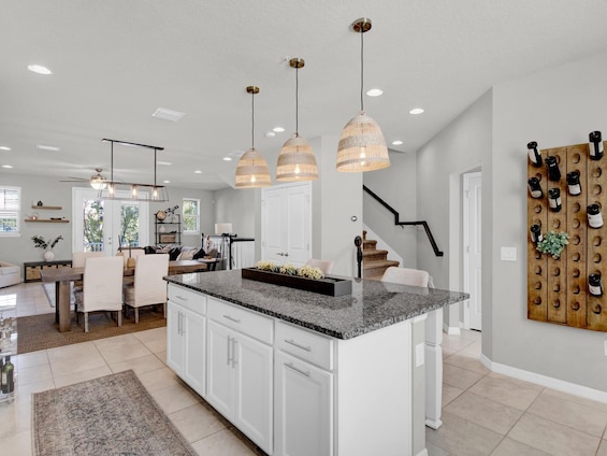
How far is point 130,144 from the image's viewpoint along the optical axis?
5.34 m

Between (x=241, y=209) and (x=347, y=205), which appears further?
(x=241, y=209)

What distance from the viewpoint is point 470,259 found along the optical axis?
4383mm

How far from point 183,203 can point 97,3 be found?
382 inches

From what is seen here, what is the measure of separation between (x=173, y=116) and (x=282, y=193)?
2.06 metres

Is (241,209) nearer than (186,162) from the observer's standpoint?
No

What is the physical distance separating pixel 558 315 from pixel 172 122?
14.7 feet

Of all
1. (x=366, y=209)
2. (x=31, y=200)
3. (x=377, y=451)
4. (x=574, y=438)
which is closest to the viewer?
(x=377, y=451)

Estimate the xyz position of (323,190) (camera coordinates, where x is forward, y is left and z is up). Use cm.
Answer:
(479, -29, 52)

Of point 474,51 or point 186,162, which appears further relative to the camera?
point 186,162

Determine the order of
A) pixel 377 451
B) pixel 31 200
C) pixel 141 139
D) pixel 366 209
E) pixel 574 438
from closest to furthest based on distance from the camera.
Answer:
pixel 377 451
pixel 574 438
pixel 141 139
pixel 366 209
pixel 31 200

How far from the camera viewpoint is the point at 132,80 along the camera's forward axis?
3.03 m

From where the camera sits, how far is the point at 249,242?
27.0ft

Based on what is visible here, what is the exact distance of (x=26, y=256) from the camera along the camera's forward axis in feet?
27.5

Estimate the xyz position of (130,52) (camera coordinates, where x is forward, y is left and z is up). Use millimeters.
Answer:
(2549, 1294, 1314)

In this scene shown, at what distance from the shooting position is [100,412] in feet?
8.11

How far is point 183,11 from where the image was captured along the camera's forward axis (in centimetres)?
207

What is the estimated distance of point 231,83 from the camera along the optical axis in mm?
3109

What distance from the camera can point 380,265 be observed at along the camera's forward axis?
5.35 metres

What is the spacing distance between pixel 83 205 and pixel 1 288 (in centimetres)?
281

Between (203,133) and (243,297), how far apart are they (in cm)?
336

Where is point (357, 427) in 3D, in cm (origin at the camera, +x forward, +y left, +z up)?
(157, -25, -92)

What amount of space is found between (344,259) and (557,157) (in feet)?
9.10
